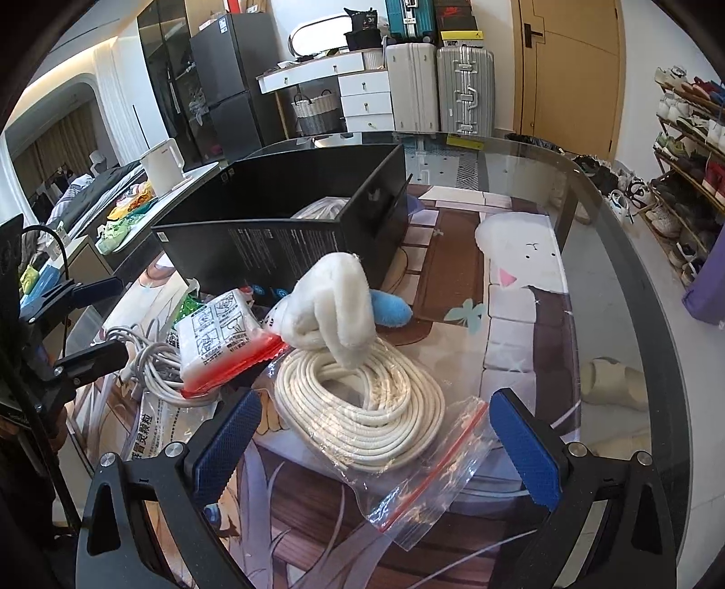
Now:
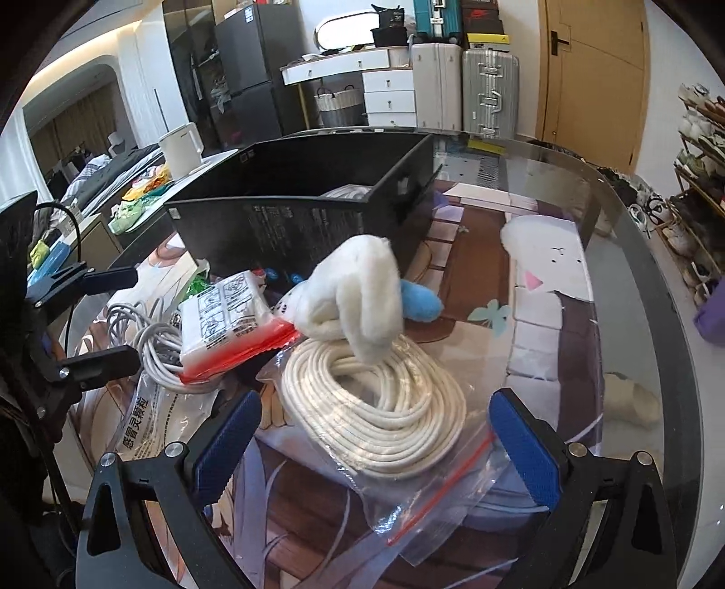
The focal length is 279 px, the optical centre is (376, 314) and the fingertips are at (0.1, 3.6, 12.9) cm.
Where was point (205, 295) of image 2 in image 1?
[199, 314]
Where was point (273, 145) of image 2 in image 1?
[251, 163]
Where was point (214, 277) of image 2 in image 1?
[204, 295]
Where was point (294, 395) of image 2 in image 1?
[286, 401]
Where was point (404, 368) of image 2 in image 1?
[384, 369]
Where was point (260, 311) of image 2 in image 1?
[250, 326]
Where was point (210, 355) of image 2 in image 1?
[207, 370]
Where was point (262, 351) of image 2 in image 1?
[254, 363]
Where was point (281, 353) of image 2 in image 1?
[272, 364]
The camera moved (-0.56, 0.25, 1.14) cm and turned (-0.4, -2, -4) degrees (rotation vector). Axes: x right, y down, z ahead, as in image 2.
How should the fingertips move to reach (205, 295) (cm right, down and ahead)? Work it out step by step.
Same point in image 1: (199, 314)
Lens distortion: too large to triangulate
Estimated depth: about 13.1 cm
Right of the camera: about -9.3 cm
Down from the camera: about -1.0 cm
From the fingertips = (right, down, depth) - fingertips = (-9.3, -1.0, 13.1) - (0.1, 3.6, 12.9) = (-9.4, -4.6, 0.2) cm
If I closed now, would that point be between the fingertips? no
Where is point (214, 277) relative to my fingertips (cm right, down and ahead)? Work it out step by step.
Same point in image 1: (204, 295)
Lens distortion: too large to triangulate
Estimated depth: about 19.9 cm
Right of the camera: about -13.2 cm
Down from the camera: about -3.0 cm
From the fingertips = (right, down, depth) - fingertips = (-13.2, -3.0, 19.9) - (0.1, 3.6, 12.9) = (-13.3, -6.6, 7.0) cm
If I closed now, would that point be between the fingertips? no
